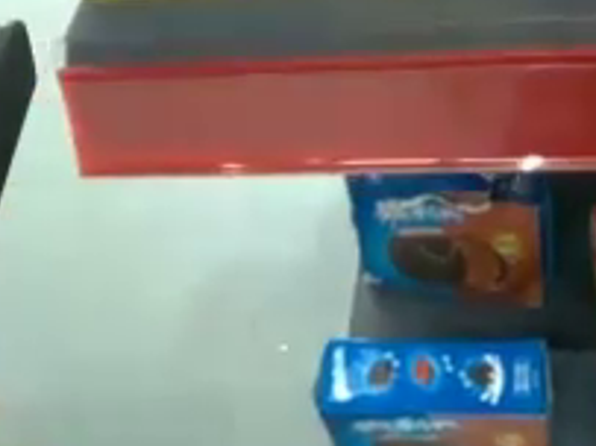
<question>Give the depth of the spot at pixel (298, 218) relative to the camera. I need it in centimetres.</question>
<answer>138 cm.</answer>
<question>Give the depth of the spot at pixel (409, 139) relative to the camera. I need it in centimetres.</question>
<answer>31 cm.</answer>
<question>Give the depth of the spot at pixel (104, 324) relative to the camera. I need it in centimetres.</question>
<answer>136 cm.</answer>
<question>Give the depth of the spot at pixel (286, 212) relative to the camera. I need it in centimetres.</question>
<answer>139 cm.</answer>
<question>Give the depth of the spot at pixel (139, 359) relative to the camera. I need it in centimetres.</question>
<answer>132 cm.</answer>
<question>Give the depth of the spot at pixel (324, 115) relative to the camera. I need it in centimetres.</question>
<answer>32 cm.</answer>
